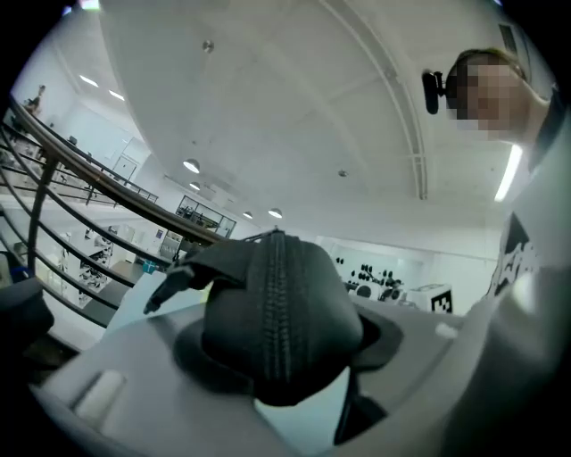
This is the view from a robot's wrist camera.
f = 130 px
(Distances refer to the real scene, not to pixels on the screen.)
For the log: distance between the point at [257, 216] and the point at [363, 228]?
5.53m

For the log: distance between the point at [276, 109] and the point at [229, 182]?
4.24m

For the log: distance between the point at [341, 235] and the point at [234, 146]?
4.18m

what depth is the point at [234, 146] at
3.50m

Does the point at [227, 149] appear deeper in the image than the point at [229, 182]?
Nope

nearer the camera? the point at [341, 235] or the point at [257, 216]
The point at [341, 235]

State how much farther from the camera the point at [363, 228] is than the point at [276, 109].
1.26m

